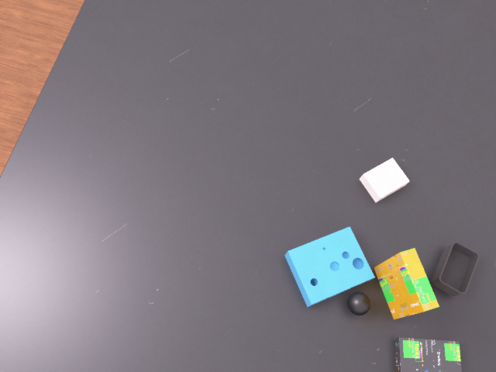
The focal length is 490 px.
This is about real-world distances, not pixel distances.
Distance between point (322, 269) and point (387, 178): 9 inches
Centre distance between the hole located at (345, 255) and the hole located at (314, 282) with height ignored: 3 inches
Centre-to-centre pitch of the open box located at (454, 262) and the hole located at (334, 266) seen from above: 9 inches
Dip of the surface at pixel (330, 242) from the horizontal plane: 0 degrees
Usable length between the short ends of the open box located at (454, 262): 3 inches
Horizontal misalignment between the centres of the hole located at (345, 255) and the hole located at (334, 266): 1 inch
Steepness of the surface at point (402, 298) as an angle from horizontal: 90 degrees
